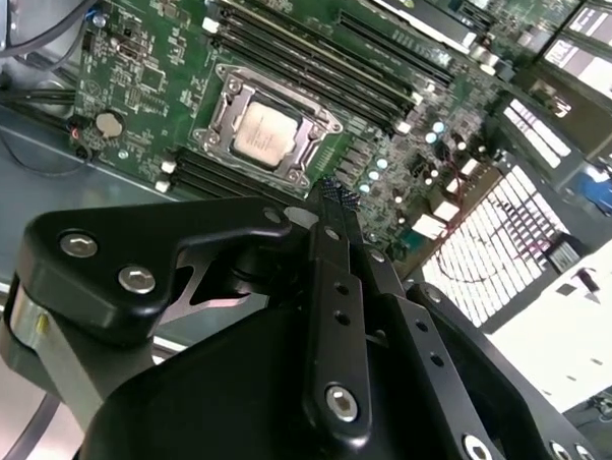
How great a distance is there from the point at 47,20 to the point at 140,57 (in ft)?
0.244

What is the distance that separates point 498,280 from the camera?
249 millimetres

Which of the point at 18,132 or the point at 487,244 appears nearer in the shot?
the point at 487,244

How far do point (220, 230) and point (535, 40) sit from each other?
0.894 ft

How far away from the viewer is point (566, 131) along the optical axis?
0.723ft

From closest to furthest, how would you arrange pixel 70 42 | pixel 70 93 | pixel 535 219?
pixel 535 219 < pixel 70 42 < pixel 70 93

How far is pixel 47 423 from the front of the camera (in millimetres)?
364

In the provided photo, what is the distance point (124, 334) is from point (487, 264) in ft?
0.817

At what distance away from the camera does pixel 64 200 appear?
291mm

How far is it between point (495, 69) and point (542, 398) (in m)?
0.187

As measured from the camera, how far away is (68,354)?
67 mm

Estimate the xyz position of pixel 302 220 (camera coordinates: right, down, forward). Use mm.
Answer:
(-1, -3, 130)

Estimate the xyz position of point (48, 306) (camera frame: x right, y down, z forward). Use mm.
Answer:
(-46, 14, 70)

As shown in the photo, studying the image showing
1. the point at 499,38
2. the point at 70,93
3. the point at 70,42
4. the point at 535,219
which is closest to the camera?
the point at 535,219

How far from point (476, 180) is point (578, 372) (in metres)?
0.364

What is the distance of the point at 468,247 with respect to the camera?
294 millimetres

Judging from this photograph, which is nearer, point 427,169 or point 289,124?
point 289,124

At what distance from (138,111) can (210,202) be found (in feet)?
0.805

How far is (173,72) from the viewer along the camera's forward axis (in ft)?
0.955

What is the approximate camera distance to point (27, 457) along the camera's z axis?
33.7 centimetres

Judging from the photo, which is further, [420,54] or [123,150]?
[123,150]

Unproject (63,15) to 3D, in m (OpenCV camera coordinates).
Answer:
(-0.174, -0.153, 0.283)

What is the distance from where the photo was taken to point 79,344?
0.222 ft
